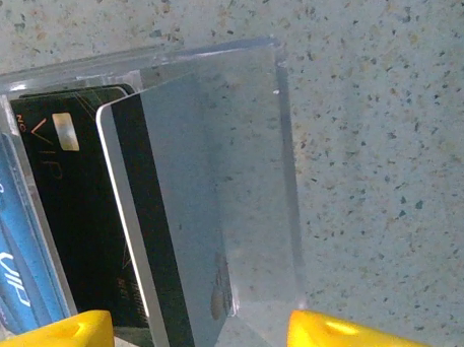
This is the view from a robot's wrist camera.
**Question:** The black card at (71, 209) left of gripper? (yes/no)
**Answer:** yes

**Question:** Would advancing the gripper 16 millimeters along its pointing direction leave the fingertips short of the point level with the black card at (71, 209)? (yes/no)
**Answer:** yes

